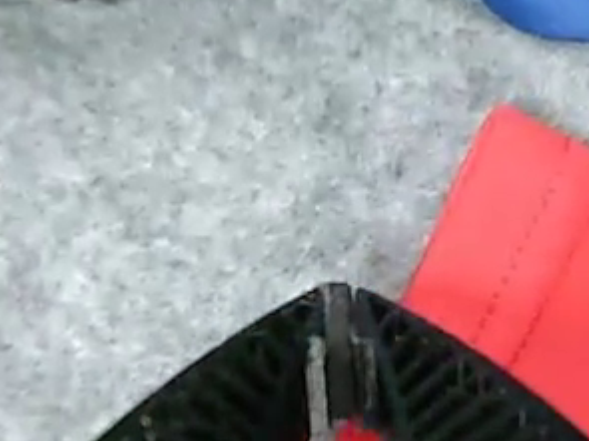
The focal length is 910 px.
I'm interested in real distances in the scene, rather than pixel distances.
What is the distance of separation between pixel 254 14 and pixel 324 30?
10mm

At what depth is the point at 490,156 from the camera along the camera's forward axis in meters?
0.13

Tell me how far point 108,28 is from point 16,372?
52 mm

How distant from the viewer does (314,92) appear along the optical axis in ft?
0.43

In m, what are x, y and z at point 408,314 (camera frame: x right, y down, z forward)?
(0.014, 0.012, 0.115)

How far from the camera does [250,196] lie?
13.5cm

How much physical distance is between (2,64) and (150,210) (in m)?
0.03

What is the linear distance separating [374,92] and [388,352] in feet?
0.13

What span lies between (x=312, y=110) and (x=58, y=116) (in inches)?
1.44

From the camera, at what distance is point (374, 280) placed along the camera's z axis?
136 millimetres

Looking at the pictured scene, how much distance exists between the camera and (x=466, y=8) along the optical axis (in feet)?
0.42

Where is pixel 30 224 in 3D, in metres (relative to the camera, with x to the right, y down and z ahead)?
(-0.038, 0.000, 0.137)

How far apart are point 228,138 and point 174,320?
28mm

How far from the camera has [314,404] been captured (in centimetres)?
11.6

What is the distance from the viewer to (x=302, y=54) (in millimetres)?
131

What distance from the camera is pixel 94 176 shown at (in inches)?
5.35

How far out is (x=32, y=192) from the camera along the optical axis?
0.14m

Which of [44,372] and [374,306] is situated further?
[44,372]

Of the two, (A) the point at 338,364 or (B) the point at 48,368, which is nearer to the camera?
(A) the point at 338,364

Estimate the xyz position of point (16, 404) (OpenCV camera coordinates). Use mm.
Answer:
(-40, 27, 141)
